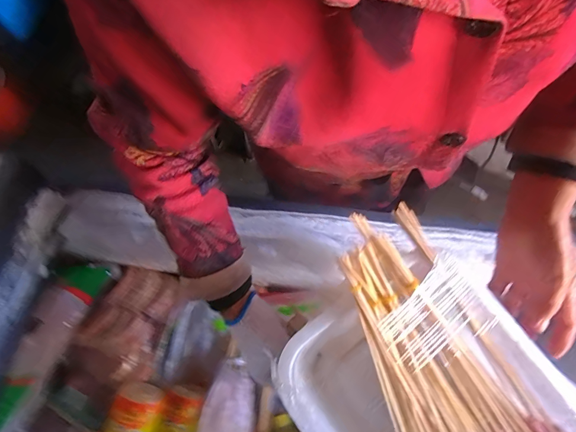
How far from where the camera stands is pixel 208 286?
38.0 cm

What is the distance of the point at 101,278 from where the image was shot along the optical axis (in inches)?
30.18

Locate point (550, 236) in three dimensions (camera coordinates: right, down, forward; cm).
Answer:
(24.4, 1.9, 31.6)

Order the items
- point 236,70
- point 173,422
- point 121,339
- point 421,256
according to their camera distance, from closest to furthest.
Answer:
1. point 236,70
2. point 421,256
3. point 173,422
4. point 121,339

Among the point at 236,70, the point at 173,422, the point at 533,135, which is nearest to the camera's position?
the point at 236,70

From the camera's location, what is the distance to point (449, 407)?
0.931ft

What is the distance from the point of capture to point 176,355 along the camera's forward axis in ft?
2.37

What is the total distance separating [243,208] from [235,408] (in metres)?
0.39

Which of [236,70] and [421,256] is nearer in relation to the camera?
[236,70]

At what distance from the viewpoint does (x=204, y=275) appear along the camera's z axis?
379 millimetres

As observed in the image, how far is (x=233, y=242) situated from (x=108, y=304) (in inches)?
19.69

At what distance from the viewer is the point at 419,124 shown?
27.1 cm

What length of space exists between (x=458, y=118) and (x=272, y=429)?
631 mm

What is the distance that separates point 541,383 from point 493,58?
274 millimetres

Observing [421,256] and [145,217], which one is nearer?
[421,256]

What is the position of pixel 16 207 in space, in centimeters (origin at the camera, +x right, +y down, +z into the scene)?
(-41.8, -1.3, 52.6)

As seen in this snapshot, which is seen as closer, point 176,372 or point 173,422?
point 173,422

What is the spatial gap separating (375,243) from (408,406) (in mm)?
137

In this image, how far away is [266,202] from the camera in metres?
0.58

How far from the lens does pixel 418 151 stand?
0.32 meters

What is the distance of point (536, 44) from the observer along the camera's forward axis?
204 mm

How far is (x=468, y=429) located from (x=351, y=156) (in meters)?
0.25

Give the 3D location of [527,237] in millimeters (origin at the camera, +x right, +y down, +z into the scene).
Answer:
(236, 21, 335)
